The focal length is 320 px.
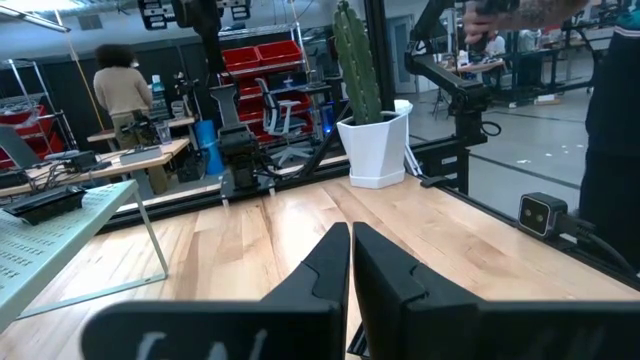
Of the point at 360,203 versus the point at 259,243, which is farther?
the point at 360,203

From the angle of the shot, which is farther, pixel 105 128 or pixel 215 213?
pixel 105 128

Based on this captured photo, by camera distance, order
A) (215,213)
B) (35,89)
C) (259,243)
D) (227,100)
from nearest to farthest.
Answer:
1. (259,243)
2. (215,213)
3. (227,100)
4. (35,89)

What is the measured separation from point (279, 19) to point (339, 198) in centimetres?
434.5

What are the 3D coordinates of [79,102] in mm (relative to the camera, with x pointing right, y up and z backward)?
(-2710, 903, -3568)

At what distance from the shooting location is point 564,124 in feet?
12.561

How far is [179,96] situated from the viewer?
3.844 m

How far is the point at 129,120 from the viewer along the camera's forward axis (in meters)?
2.294

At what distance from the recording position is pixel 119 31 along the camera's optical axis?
141.40 inches

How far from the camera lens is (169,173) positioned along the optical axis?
2.131 meters

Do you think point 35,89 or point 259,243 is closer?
point 259,243

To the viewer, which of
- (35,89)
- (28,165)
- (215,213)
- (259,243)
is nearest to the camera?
(259,243)

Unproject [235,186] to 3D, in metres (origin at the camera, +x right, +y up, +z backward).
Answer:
(-0.204, -0.007, -0.758)

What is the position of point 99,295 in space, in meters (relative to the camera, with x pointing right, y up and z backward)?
(-0.320, -0.160, -0.459)

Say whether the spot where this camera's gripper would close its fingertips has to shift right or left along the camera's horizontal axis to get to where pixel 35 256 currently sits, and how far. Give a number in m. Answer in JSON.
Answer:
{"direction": "left", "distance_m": 0.231}

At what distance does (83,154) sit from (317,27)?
3501 mm

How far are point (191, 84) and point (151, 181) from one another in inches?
91.57

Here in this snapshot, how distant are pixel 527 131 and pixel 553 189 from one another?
5.943ft

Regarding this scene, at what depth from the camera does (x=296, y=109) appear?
3.640 metres

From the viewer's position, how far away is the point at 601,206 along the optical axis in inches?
17.63

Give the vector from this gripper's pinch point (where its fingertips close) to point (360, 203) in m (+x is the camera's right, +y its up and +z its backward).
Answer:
(0.062, -0.019, -0.512)

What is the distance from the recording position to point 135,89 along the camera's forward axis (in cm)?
282.3

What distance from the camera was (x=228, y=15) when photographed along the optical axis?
0.582 meters

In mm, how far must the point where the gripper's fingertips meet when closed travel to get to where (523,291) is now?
317

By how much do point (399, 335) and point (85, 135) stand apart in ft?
14.813

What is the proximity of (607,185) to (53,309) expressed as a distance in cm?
79.1

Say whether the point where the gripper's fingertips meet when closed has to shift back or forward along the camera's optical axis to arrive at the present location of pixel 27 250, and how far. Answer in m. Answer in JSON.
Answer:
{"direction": "forward", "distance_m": 0.150}
